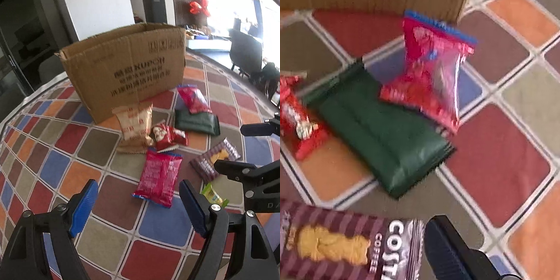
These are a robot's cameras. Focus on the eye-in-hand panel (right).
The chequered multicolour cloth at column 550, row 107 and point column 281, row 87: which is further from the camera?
chequered multicolour cloth at column 550, row 107
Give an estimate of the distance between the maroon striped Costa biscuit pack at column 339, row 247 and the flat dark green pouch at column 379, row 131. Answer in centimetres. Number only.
7.1
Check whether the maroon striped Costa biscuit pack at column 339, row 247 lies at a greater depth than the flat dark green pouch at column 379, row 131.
No.
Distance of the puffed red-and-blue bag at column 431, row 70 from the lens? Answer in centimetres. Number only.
19.6
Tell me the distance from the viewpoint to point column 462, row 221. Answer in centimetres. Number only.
18.3
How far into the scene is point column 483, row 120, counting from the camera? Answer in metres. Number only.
0.219
